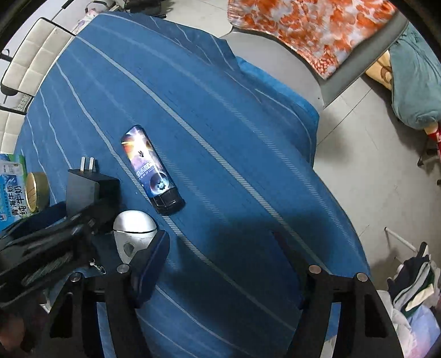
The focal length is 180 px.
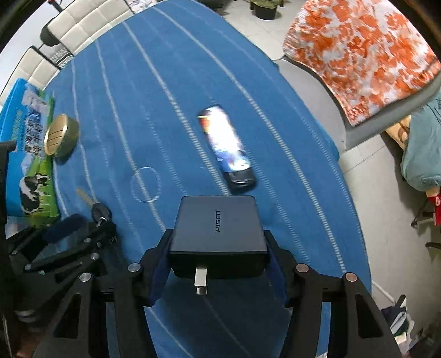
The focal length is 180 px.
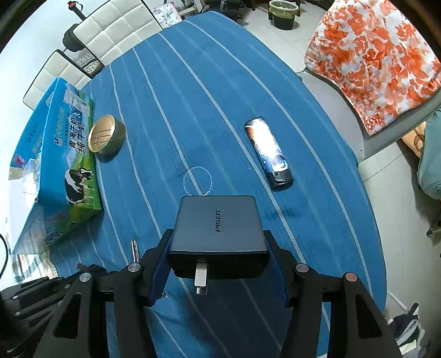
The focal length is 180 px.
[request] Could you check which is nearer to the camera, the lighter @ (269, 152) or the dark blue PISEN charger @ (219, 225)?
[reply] Should be the dark blue PISEN charger.
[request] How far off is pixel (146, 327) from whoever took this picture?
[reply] Approximately 0.040 metres.
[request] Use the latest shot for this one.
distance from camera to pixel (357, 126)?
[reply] About 0.434 metres from the camera.
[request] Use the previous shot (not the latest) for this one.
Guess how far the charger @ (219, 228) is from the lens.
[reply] I'd say 0.100 metres.
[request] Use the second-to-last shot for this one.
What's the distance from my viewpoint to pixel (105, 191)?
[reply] Looks like 0.162 metres.
